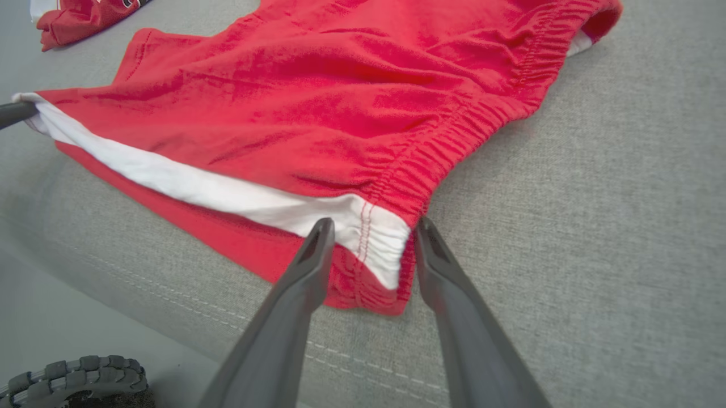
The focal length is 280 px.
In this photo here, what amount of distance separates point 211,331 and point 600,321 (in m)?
0.169

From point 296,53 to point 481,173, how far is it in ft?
0.380

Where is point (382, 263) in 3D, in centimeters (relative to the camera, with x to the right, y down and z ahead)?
(0.6, 2.1, 9.6)

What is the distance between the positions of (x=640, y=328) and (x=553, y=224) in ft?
0.143

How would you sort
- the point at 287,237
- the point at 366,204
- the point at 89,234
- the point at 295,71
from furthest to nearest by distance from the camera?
1. the point at 89,234
2. the point at 295,71
3. the point at 287,237
4. the point at 366,204

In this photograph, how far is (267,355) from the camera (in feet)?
0.204

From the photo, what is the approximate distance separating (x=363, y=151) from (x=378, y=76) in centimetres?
5.2

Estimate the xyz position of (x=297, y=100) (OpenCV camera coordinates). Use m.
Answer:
(-0.035, -0.055, 0.149)

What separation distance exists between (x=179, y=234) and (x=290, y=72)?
11.1cm

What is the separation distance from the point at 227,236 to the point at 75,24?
405 millimetres

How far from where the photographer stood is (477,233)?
116mm

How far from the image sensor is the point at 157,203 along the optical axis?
161 millimetres

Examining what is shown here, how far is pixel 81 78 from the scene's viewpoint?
10.62 inches

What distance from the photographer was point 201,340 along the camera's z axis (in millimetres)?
144

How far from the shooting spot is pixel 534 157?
0.124 m

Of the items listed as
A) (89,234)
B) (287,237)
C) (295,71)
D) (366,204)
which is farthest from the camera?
(89,234)

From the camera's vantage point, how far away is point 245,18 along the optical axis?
211 mm

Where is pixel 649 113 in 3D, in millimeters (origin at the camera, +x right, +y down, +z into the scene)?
(129, -40, 122)

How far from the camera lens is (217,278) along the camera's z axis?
14.2 centimetres

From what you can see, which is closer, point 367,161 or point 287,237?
point 367,161

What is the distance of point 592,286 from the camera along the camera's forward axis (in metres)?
0.099

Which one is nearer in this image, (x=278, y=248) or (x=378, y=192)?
(x=378, y=192)

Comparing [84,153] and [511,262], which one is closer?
[511,262]
